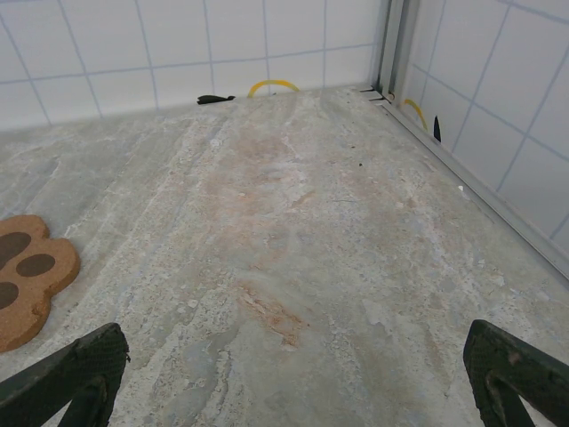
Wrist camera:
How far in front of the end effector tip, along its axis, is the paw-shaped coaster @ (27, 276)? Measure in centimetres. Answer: 11.2 centimetres
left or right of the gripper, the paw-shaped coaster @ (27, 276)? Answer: left
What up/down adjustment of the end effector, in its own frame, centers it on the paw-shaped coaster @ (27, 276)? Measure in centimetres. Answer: 6.2 centimetres down
